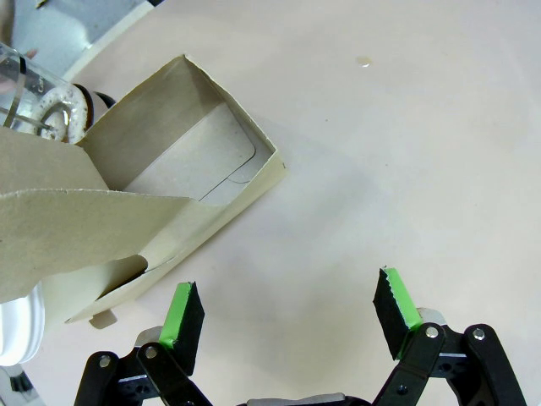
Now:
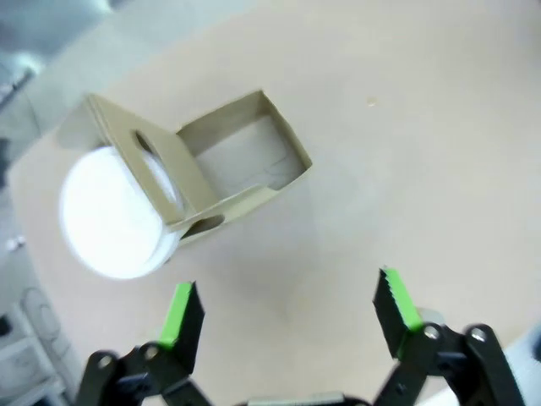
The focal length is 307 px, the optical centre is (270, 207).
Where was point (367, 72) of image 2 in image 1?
[348, 24]
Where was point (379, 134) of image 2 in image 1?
[382, 100]
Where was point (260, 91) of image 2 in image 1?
[183, 58]
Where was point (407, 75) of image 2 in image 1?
[403, 21]
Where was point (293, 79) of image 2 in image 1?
[251, 51]
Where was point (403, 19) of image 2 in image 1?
out of view
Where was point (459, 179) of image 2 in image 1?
[501, 147]
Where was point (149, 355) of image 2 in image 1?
on the gripper
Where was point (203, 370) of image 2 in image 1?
out of view
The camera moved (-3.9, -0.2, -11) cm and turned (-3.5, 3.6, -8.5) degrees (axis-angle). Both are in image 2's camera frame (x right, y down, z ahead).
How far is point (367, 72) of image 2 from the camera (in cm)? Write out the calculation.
Match in image 1: (348, 24)
Lens distortion: too large to triangulate
Estimated depth ≈ 34.5 cm
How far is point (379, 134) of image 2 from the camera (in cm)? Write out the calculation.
Match in image 1: (382, 100)
Lens distortion: too large to triangulate
Estimated depth ≈ 34.5 cm
